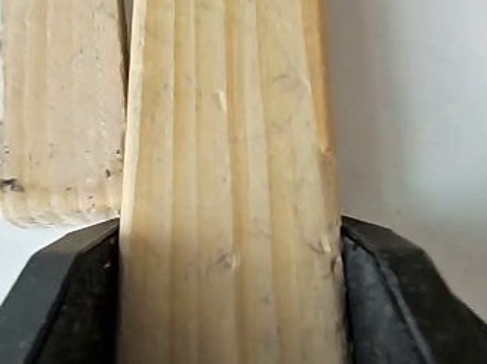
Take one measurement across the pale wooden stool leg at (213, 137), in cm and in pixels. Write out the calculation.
True size ≈ 4.0 cm
Endpoints: (126, 137), (330, 137)
Apparent size = 330 - 126 = 204 px
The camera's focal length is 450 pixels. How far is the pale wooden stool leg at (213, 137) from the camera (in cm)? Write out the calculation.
Distance from the camera = focal length · true size / apparent size = 450 · 4.0 / 204 = 8.8 cm
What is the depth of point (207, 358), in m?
0.076
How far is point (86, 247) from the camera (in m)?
0.074
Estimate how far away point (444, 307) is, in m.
0.062
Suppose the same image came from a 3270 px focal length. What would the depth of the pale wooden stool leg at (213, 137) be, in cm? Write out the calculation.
Distance from the camera = focal length · true size / apparent size = 3270 · 4.0 / 204 = 64.1 cm
